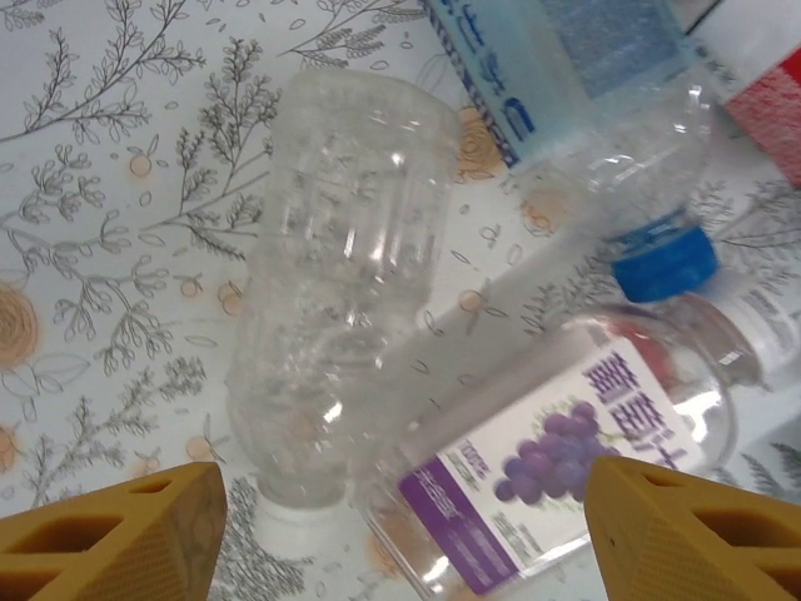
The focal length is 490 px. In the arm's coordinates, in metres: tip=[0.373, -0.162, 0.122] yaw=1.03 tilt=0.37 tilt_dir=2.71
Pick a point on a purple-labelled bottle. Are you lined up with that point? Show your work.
Purple-labelled bottle: at (563, 463)
Going straight down, the gripper lands at: (416, 362)
Offset right in the image ≈ 0.051 m
Offset up in the image ≈ -0.028 m
Image right, in the arm's axes = (cos(yaw), sin(yaw)) = (cos(1.03), sin(1.03)) = (0.515, 0.857)
Image up, in the arm's axes = (-sin(yaw), cos(yaw)) = (-0.857, 0.515)
Move = offset right · image right + offset up · image up = 0.051 · (0.515, 0.857) + (-0.028) · (-0.857, 0.515) = (0.050, 0.029) m
Target = tip + move = (0.373, -0.162) + (0.050, 0.029) = (0.423, -0.133) m
Distance to move = √(0.050² + 0.029²) = 0.058 m
Lined up (within 0.02 m)? 0.058 ≥ 0.02, so no
